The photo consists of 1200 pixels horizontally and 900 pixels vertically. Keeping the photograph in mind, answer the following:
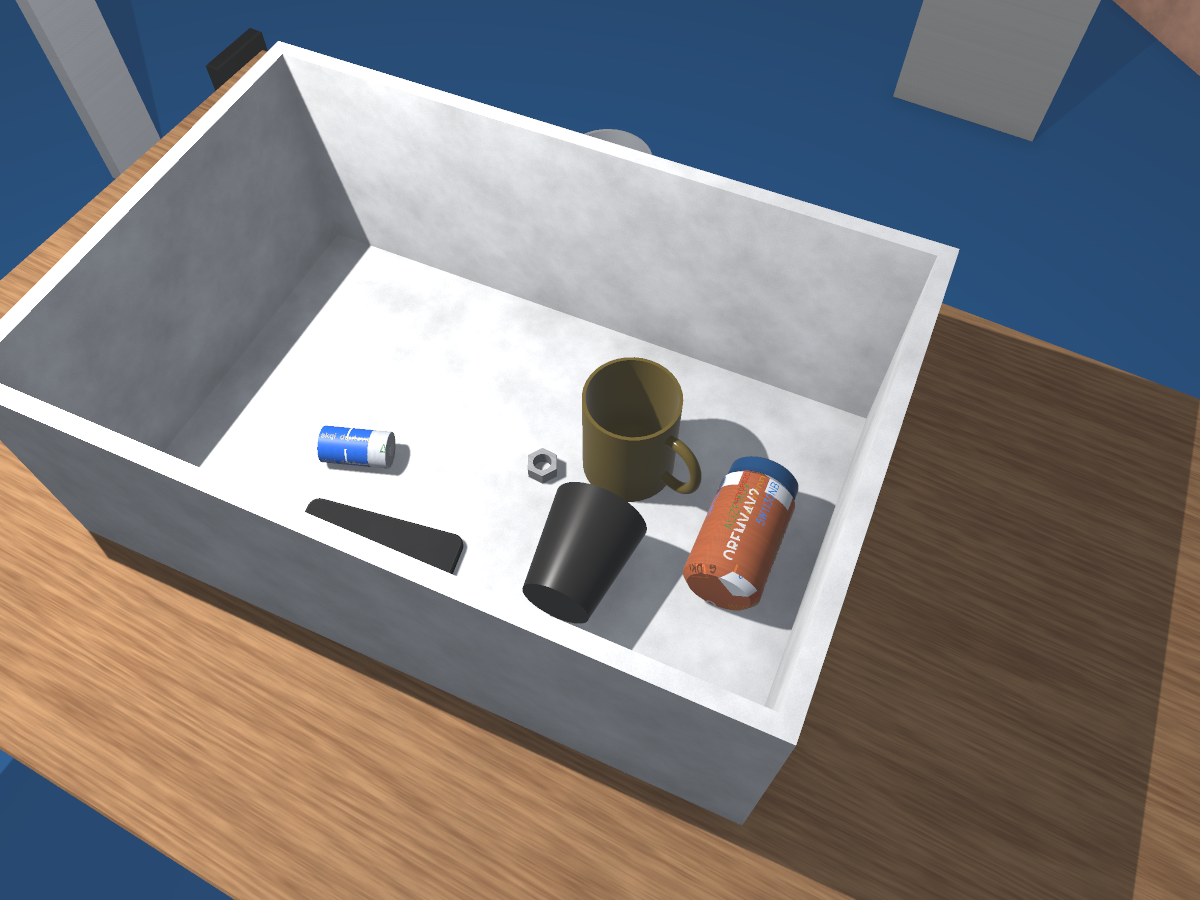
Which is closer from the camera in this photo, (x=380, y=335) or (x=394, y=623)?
(x=394, y=623)

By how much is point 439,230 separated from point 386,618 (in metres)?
0.43

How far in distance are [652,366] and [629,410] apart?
74mm

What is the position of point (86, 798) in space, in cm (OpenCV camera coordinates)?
(-38.2, 25.9, 71.6)

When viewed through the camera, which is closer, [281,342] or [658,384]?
[658,384]

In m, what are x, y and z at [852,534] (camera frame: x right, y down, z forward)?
(0.155, 0.052, 0.591)

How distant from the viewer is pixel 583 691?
606mm

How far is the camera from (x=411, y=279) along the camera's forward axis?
38.72 inches

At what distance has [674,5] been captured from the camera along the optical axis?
280.5 centimetres

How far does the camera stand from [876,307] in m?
0.78

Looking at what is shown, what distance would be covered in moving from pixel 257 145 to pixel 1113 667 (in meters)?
0.84

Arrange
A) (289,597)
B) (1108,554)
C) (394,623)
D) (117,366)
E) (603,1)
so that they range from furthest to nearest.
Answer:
1. (603,1)
2. (1108,554)
3. (117,366)
4. (289,597)
5. (394,623)

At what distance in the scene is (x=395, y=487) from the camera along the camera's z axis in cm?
85.5

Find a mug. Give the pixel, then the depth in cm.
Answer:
(634, 412), 87.1 cm

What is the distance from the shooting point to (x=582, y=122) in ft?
8.31

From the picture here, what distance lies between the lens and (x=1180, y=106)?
2.59 meters

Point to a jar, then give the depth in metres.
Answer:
[742, 534], 0.759 metres

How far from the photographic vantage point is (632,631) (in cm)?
78.5

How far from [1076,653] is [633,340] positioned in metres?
0.47
